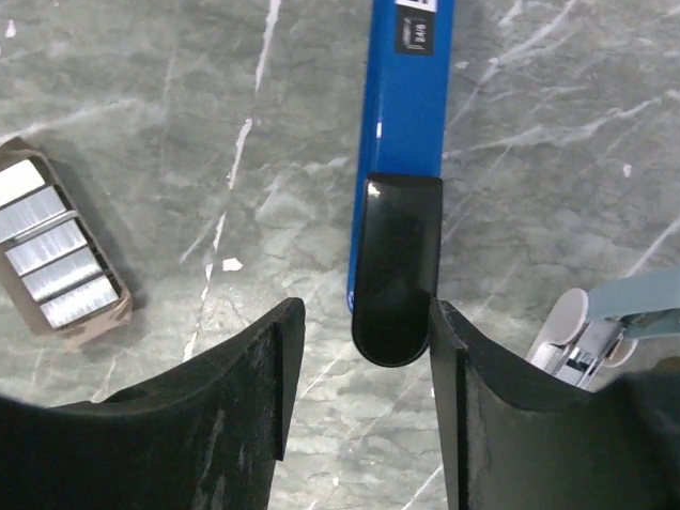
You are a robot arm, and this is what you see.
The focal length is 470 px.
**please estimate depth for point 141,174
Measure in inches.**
Maybe 8.2 inches.

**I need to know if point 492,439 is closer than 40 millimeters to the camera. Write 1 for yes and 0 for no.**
0

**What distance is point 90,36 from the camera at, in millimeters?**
Somewhere near 198 millimeters.

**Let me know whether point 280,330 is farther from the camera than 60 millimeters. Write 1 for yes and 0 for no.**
1

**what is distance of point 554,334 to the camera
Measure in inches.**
Maybe 7.7 inches.

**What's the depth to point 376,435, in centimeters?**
It's about 22.4 centimeters away.

